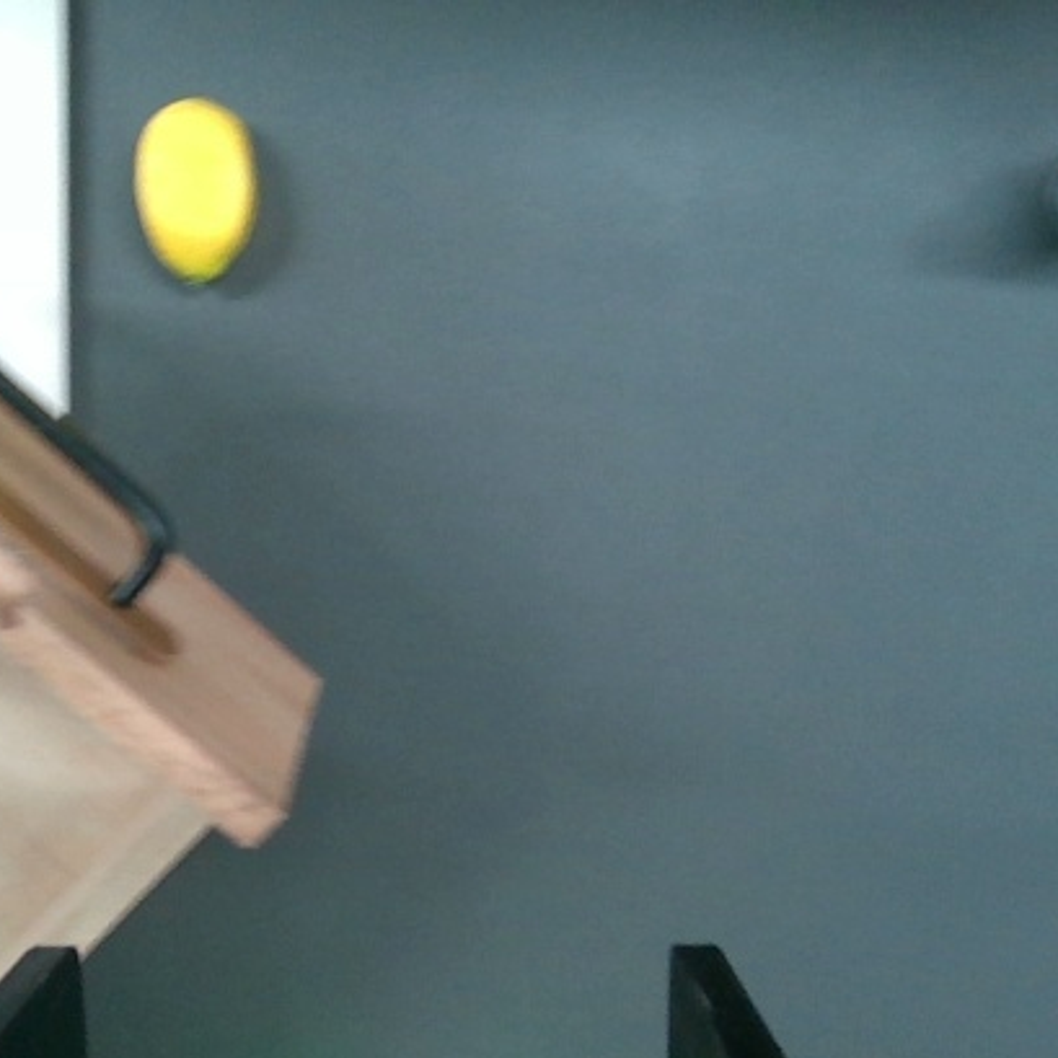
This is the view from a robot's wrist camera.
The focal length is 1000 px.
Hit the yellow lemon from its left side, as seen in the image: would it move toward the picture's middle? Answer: yes
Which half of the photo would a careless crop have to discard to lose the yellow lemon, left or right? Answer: left
